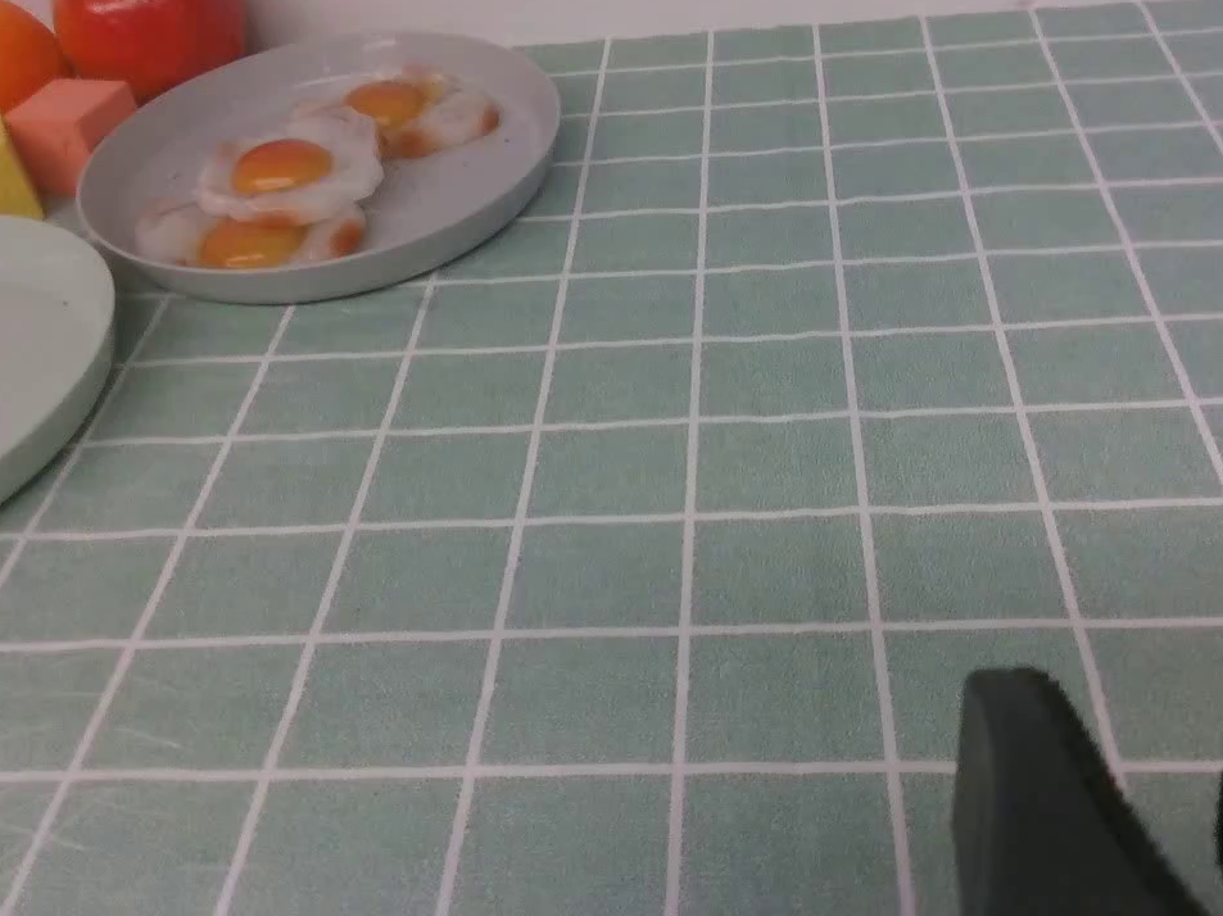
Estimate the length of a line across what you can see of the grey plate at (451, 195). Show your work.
Real size ≈ 18.5 cm
Edge pixels: (82, 217), (558, 122)
Size in pixels = sqrt((558 - 82)^2 + (217 - 122)^2) = 485 px
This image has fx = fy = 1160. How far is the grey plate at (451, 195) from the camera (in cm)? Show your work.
Distance from the camera = focal length * real size / size in pixels = 1160 * 18.5 / 485 = 44.2 cm
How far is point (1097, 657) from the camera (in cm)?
27.8
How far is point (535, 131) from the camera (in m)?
0.478
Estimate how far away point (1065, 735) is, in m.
0.098
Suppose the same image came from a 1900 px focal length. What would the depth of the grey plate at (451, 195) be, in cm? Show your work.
Distance from the camera = focal length * real size / size in pixels = 1900 * 18.5 / 485 = 72.5 cm
